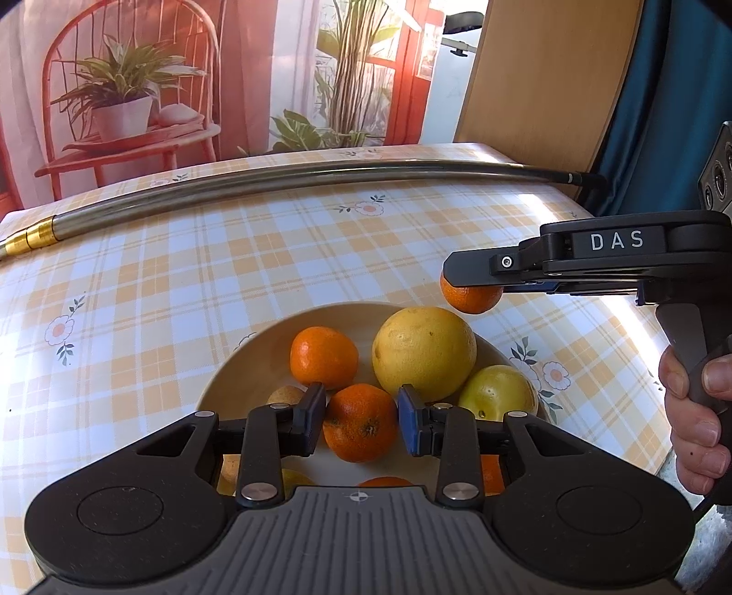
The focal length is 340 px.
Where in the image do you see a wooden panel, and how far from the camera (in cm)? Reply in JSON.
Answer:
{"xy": [540, 73], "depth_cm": 50.1}

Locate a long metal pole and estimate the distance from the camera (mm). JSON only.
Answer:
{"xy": [275, 188], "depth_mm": 352}

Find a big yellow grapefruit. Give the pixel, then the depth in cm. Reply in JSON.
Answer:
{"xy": [423, 353], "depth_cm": 16.7}

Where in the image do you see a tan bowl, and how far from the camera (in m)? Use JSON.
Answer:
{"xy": [238, 366], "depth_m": 0.177}

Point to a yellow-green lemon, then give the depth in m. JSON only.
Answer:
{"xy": [497, 398], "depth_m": 0.162}

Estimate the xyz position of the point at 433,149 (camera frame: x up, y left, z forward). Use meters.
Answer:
(0.276, -0.129, 0.541)

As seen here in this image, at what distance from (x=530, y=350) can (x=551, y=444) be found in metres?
0.190

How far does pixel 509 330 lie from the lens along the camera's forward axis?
0.855 feet

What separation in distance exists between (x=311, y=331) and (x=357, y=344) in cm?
4.2

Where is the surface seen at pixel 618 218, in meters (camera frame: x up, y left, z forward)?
(0.032, -0.091, 0.092)

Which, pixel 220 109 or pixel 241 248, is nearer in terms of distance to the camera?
pixel 241 248

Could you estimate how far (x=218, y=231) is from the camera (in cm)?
30.0

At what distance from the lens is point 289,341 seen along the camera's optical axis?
0.200 m

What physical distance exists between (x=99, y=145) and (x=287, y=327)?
71.4 centimetres

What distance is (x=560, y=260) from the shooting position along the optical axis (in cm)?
11.1

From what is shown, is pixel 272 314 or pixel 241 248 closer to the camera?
pixel 272 314

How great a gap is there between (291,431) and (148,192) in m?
0.322

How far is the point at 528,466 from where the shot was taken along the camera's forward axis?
0.064 meters

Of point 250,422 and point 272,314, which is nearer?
point 250,422

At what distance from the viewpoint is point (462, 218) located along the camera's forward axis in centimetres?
37.3

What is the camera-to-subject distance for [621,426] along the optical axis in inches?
7.98

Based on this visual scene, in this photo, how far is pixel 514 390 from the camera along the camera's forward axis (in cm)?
16.2
